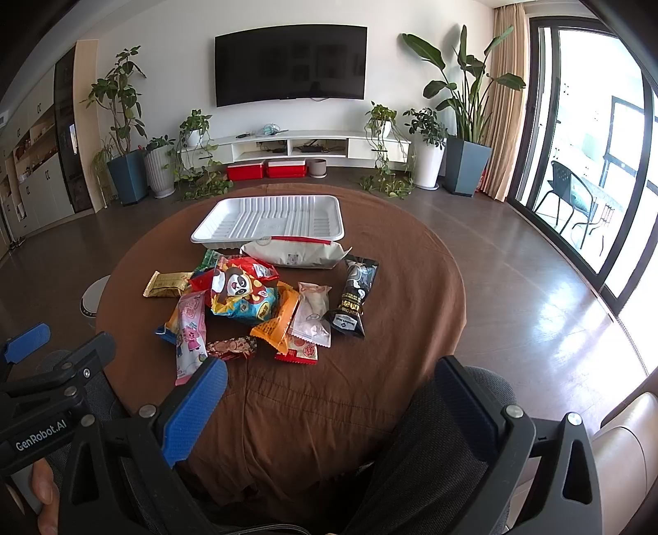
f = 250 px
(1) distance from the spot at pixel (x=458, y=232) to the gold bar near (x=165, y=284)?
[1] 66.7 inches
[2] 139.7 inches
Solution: 1
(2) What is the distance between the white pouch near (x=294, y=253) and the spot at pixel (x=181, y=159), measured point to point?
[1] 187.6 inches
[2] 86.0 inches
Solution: 2
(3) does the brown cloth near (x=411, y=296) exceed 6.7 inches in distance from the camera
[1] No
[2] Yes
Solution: 2
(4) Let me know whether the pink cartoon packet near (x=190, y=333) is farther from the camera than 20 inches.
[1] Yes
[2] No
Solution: 2
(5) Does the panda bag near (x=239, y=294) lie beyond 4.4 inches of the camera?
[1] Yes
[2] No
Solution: 1
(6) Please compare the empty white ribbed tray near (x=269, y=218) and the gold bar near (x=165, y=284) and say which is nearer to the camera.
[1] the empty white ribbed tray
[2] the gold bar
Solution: 2
